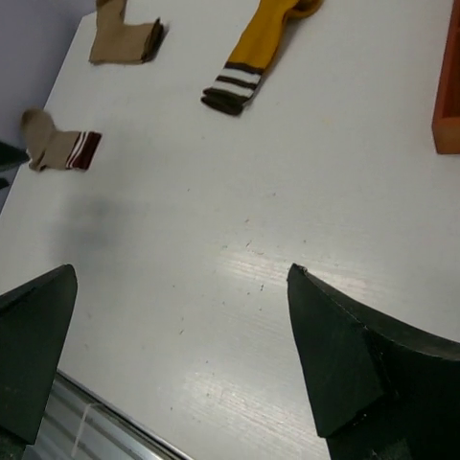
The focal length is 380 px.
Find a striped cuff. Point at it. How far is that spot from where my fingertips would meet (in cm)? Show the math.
Where the fingertips would meet: at (180, 274), depth ≈ 14.9 cm
Striped cuff: at (234, 88), depth ≈ 48.8 cm
Forward = object depth - fingertip depth = 48.8 - 14.9 = 33.9 cm
Right of the fingertips ≈ 5.8 cm
Down from the fingertips ≈ -20.0 cm
Total distance = √(forward² + right² + down²) = √(33.9² + 5.8² + (-20.0)²) = 39.8 cm
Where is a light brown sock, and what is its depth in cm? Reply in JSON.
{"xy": [121, 43], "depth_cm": 70.5}
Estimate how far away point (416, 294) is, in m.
0.30
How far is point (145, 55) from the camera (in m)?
0.65
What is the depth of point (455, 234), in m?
0.30
